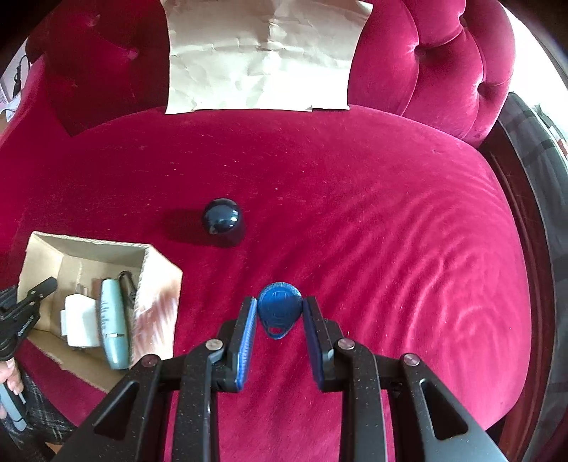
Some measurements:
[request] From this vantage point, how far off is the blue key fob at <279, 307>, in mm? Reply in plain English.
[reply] Looking through the camera, the blue key fob at <279, 307> is about 120mm away.
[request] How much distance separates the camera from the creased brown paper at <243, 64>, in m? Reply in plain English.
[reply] The creased brown paper at <243, 64> appears at a camera distance of 0.257m.
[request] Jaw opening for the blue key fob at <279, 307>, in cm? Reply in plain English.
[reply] A gripper closing on the blue key fob at <279, 307> needs an opening of about 2.5cm.
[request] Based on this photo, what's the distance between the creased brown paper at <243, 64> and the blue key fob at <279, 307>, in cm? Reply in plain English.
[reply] The straight-line distance between the creased brown paper at <243, 64> and the blue key fob at <279, 307> is 35.8cm.
